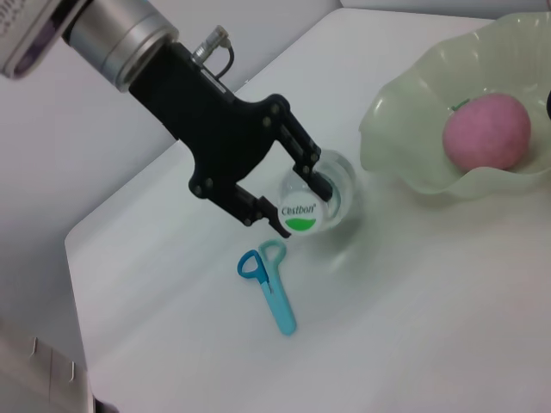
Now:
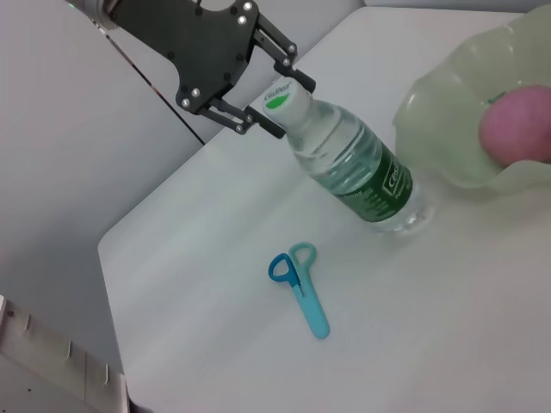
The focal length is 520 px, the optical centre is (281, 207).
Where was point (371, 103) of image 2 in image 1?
[342, 105]
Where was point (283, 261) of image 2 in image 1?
[253, 258]
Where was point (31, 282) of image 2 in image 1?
out of view
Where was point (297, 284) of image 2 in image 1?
[265, 281]
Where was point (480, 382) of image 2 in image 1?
[438, 378]
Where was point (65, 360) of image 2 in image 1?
[29, 356]
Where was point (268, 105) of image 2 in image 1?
moved
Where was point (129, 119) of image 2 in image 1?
[100, 113]
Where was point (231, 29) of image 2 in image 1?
moved
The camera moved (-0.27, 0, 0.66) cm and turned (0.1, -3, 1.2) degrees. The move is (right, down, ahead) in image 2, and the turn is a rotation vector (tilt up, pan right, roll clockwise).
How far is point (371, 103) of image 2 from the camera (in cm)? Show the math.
Same point in image 1: (342, 105)
Lens distortion: small
Without the rotation = (342, 105) rotated by (-0.1, 3, -1.2) degrees = (368, 104)
Disparity in x = 368 - 371 = -3 px, too small to triangulate
Depth by eye ≈ 64.0 cm
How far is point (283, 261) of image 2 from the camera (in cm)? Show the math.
Same point in image 1: (253, 258)
Lens distortion: small
Without the rotation = (253, 258) rotated by (-0.1, 3, -1.2) degrees = (281, 259)
Disparity in x = 281 - 283 = -2 px, too small to triangulate
Depth by eye ≈ 52.3 cm
